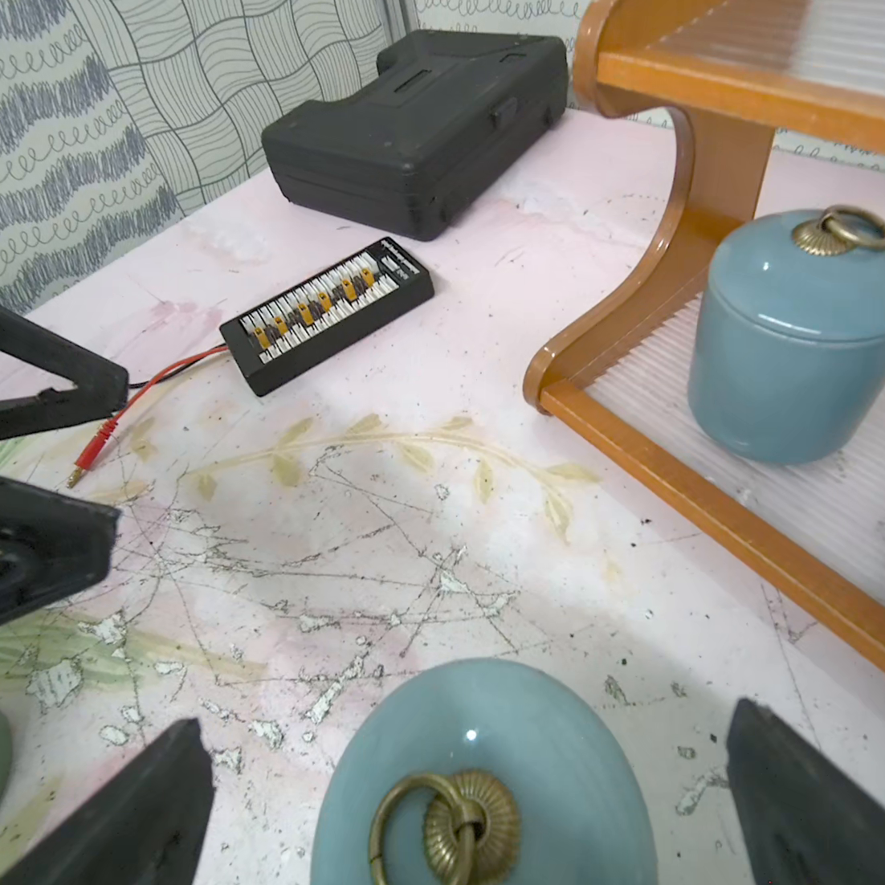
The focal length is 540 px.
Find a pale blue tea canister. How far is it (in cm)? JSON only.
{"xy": [485, 816], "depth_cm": 11.8}
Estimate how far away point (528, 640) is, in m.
0.236
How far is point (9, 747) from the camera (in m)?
0.246
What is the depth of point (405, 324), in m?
0.381
